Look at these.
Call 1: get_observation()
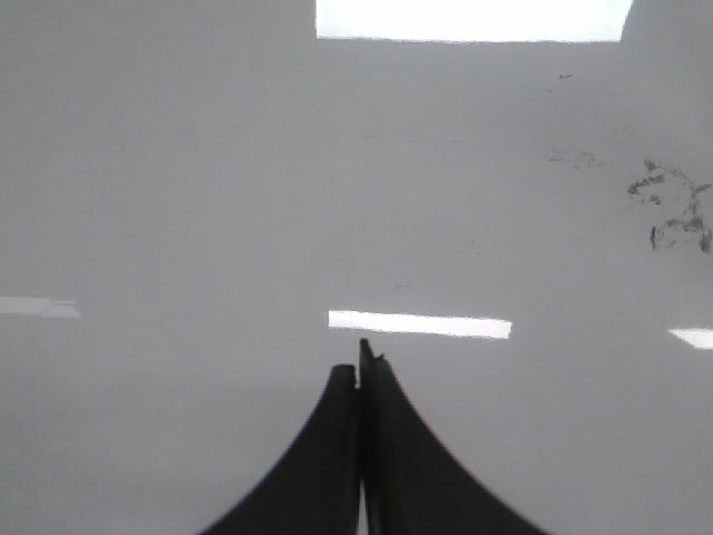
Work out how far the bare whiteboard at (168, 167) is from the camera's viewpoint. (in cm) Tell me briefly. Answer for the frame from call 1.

I'd estimate 36.3 cm.

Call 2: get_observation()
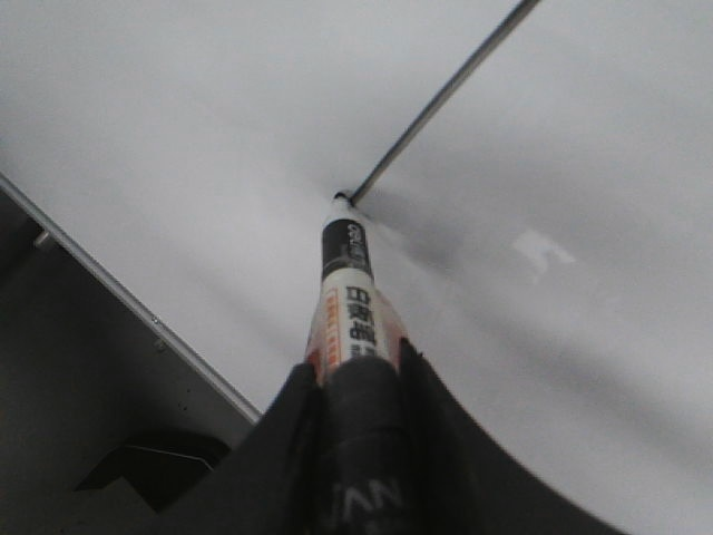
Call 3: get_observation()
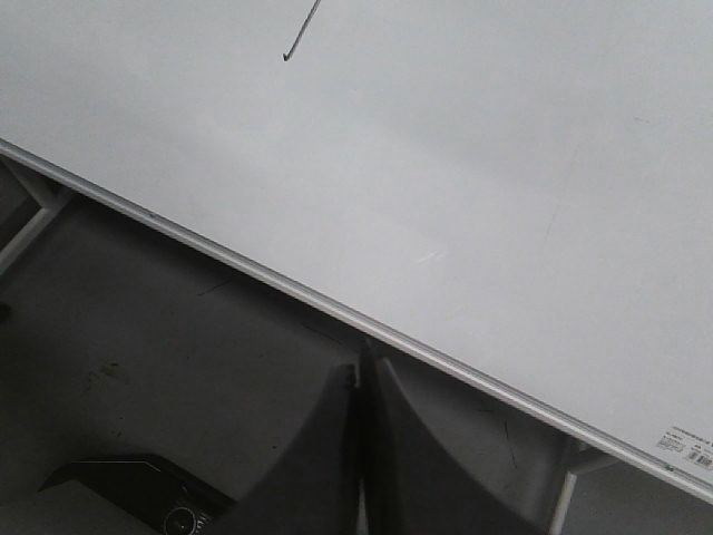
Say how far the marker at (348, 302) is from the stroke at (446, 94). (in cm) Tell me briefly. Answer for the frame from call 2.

That's roughly 6.9 cm.

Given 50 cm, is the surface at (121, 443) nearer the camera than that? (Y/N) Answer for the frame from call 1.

Y

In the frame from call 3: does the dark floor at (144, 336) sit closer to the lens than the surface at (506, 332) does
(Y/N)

N

